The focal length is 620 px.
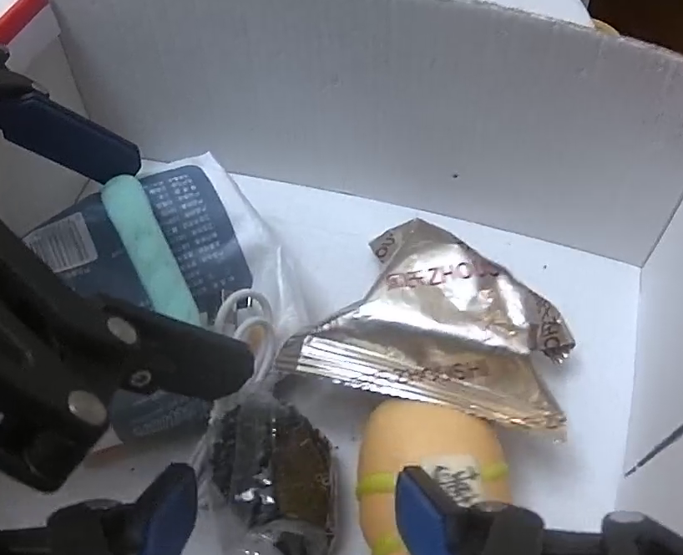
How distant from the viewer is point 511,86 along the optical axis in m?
0.213

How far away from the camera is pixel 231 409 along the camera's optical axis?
0.201 metres

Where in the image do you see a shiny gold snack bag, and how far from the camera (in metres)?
[437, 338], 0.193 metres

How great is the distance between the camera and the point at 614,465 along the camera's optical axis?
213mm

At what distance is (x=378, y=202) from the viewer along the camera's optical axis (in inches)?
11.14

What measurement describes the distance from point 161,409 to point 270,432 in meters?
0.045

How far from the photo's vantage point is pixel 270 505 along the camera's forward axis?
0.167m

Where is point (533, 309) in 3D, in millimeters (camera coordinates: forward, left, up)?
(200, -64, -10)

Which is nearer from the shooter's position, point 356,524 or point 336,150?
point 356,524

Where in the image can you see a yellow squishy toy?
(428, 474)

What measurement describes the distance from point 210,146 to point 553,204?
0.157 meters

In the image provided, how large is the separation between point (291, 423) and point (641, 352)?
145 millimetres

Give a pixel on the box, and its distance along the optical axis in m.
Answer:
[396, 96], 0.234 m

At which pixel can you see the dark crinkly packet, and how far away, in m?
(271, 483), 0.170 m

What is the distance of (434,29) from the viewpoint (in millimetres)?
206

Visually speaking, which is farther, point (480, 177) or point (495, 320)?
point (480, 177)

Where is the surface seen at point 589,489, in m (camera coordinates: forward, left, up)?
(0.208, -0.093, -0.076)

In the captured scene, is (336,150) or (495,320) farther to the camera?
(336,150)

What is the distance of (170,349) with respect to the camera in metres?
0.133

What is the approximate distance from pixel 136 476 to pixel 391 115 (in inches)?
6.69

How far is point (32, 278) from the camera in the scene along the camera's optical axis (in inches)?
4.10
